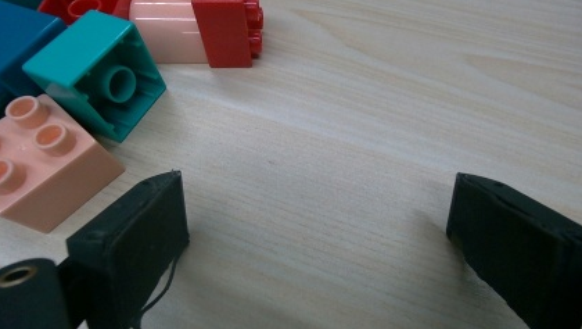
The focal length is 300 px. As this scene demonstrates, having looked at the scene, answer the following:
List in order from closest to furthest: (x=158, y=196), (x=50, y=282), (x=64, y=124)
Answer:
(x=50, y=282) → (x=158, y=196) → (x=64, y=124)

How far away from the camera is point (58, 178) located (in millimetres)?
91

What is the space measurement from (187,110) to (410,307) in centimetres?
10.8

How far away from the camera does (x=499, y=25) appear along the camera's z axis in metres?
0.151

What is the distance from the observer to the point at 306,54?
0.141 metres

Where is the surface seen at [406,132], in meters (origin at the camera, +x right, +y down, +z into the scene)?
(0.046, -0.013, 0.120)

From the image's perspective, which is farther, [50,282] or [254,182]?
[254,182]

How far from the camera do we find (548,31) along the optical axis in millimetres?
150

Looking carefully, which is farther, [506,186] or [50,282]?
[506,186]

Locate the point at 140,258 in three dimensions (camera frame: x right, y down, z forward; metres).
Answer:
(-0.032, 0.020, 0.064)

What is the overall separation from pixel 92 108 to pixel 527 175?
15.6 cm

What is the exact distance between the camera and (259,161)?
0.114 meters

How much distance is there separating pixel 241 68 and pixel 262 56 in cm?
1.2

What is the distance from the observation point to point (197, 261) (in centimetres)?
9.7

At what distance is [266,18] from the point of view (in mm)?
153

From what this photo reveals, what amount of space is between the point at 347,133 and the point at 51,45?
0.105 m

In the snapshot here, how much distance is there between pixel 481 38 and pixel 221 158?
138mm

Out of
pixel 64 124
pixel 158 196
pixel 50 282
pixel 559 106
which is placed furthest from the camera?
pixel 559 106

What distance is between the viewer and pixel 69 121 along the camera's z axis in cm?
9.7

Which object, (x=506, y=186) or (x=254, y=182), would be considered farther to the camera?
(x=254, y=182)

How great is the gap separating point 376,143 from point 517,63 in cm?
8.5

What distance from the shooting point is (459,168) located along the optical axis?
4.44 inches

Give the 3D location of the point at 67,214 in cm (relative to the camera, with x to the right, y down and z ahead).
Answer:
(-7.6, 1.7, 10.2)
